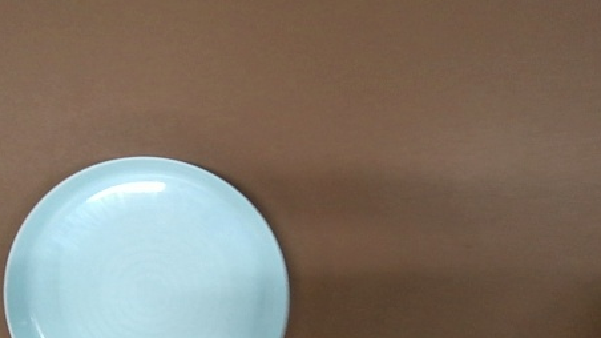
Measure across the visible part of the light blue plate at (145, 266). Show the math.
Actual span ≈ 18.1 cm
Opposite edges: (5, 313), (269, 229)
Span in the image = √((269 - 5)² + (313 - 229)²) = 277 px
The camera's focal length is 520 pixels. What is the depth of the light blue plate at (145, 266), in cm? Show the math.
Distance = focal length · actual span / span in the image = 520 · 18.1 / 277 = 34.0 cm
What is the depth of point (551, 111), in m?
0.346
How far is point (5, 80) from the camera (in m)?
0.333
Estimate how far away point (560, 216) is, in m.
0.356
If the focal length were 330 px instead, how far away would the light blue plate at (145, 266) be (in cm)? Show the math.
Distance = focal length · actual span / span in the image = 330 · 18.1 / 277 = 21.6 cm
